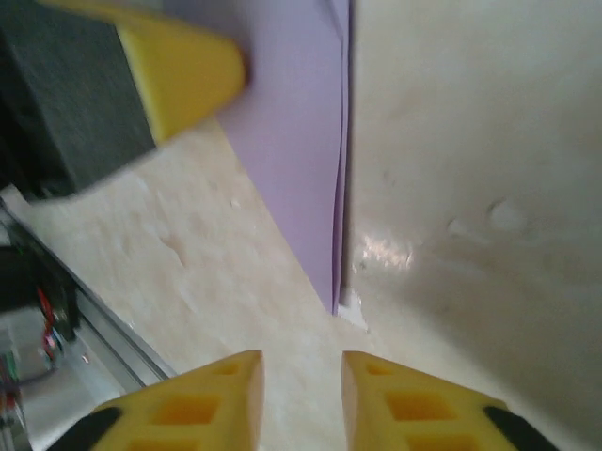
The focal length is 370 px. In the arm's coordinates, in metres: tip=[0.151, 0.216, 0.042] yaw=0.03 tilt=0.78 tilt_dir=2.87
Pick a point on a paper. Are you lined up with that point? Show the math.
Paper: pixel (285, 127)
Going straight down, the gripper lands at: (376, 321)
Offset right in the image: about -0.037 m
Offset up in the image: about 0.060 m
Image right, in the arm's axes = (cos(yaw), sin(yaw)) = (cos(0.03), sin(0.03)) = (1.000, 0.030)
Image up, in the arm's axes = (-sin(yaw), cos(yaw)) = (-0.030, 1.000)
Move = offset right * image right + offset up * image up = -0.037 * (1.000, 0.030) + 0.060 * (-0.030, 1.000) = (-0.039, 0.059) m
New position = tip + move = (0.151, 0.216) + (-0.039, 0.059) = (0.112, 0.275) m
Distance to move = sqrt((-0.039)^2 + 0.059^2) = 0.071 m
Lined up (within 0.02 m)? 0.071 >= 0.02, so no
